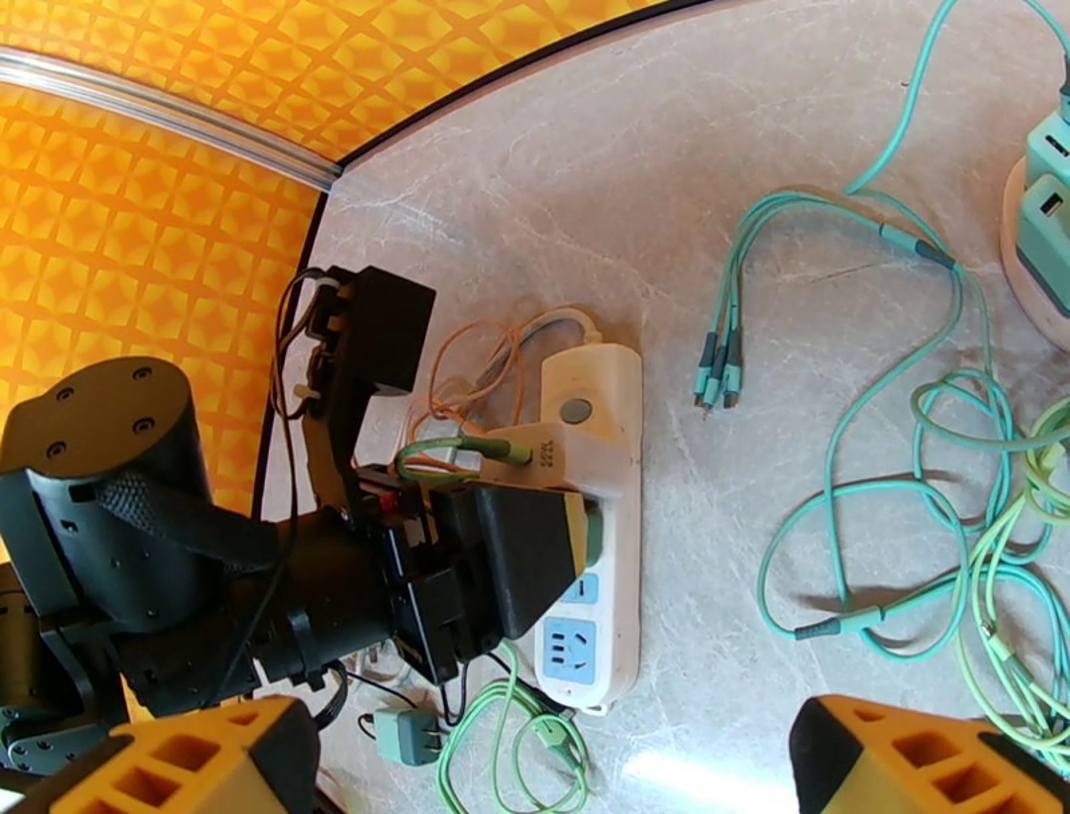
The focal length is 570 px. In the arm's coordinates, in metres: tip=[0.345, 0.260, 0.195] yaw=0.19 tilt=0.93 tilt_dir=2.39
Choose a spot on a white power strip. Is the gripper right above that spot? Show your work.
White power strip: at (585, 442)
Where the gripper would land: (809, 615)
Error right in the image: about -0.089 m
Error up in the image: about 0.085 m
Image right, in the arm's axes = (cos(yaw), sin(yaw)) = (cos(0.19), sin(0.19)) = (0.982, 0.189)
Image up, in the arm's axes = (-sin(yaw), cos(yaw)) = (-0.189, 0.982)
Move = error right * image right + error up * image up = -0.089 * (0.982, 0.189) + 0.085 * (-0.189, 0.982) = (-0.103, 0.067) m
New position = tip + move = (0.345, 0.260) + (-0.103, 0.067) = (0.242, 0.327) m
Length of the move = sqrt((-0.103)^2 + 0.067^2) = 0.123 m
Lined up (within 0.02 m)? 0.123 >= 0.02, so no
